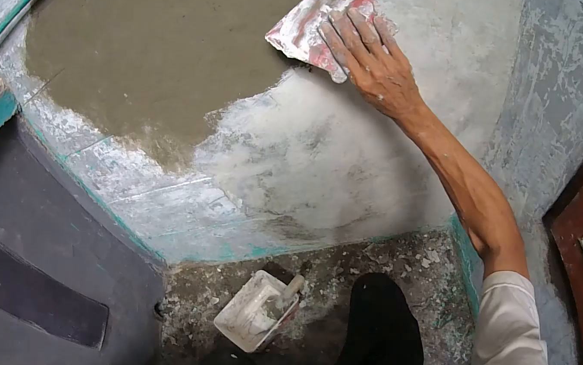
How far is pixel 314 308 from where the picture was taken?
0.829 m

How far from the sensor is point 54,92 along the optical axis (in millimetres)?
376

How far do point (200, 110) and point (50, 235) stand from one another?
20.57 inches

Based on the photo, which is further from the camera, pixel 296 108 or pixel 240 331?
pixel 240 331

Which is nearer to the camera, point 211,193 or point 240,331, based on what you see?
point 211,193

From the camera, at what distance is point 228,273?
961mm

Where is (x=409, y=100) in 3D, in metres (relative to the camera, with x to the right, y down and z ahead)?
(0.171, -0.124, 0.350)

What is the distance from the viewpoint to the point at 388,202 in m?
0.768

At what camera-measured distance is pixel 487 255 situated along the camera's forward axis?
0.298 metres

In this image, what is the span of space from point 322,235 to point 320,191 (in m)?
0.239

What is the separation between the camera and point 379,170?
66.6 cm

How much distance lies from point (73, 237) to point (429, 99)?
976 millimetres

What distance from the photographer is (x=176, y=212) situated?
73.0cm

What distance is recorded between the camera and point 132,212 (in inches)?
28.05

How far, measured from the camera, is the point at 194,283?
955mm

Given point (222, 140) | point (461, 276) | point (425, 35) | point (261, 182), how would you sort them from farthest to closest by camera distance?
point (461, 276) → point (261, 182) → point (222, 140) → point (425, 35)

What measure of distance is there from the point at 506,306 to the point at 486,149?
0.551m

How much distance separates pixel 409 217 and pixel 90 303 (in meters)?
1.043

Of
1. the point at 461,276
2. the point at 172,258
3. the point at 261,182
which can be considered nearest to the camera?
the point at 261,182

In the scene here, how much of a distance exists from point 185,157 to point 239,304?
511 mm

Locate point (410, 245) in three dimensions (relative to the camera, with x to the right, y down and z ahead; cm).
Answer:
(44.9, 22.1, 90.3)

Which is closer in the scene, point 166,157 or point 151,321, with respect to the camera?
point 166,157

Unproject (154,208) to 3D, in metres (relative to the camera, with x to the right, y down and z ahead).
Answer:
(-0.406, 0.068, 0.711)
